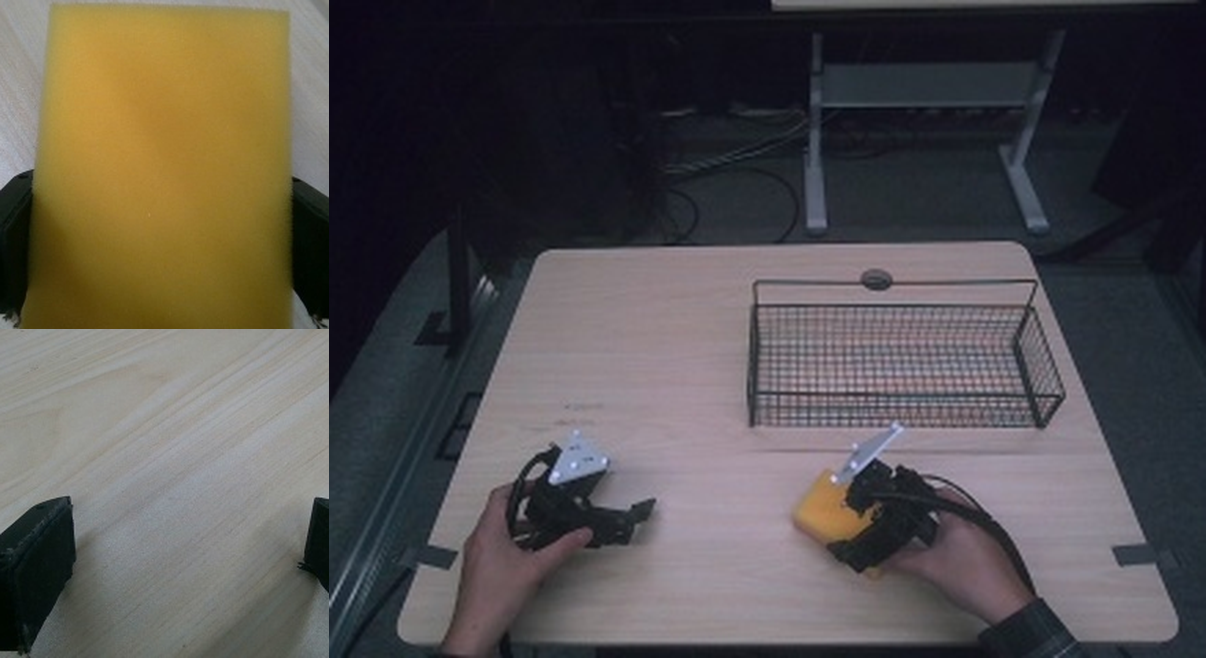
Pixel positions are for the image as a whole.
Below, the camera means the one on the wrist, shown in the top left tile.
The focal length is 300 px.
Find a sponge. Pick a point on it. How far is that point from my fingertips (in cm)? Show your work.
Where the fingertips would meet: at (147, 180), depth ≈ 11.2 cm
Sponge: at (163, 137), depth ≈ 7.6 cm
Ahead = object depth − fingertip depth = 7.6 − 11.2 = -3.6 cm
Right of the fingertips ≈ 0.1 cm
Down from the fingertips ≈ -1.3 cm
Total distance = √(ahead² + right² + down²) = √((-3.6)² + 0.1² + (-1.3)²) = 3.8 cm
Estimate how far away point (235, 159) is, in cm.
7.6
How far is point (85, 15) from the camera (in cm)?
7.8
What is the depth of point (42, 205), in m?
0.078
